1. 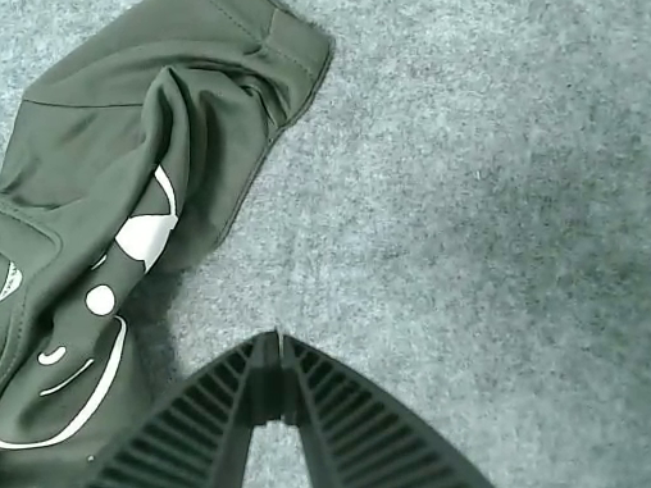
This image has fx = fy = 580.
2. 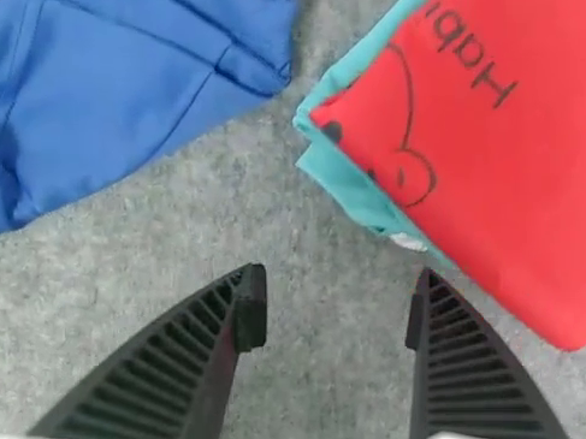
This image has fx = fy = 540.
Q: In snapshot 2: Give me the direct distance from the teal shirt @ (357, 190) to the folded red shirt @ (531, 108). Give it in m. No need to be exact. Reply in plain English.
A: Around 0.09 m.
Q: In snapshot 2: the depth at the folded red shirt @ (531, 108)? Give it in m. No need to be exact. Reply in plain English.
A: The depth is 0.24 m.
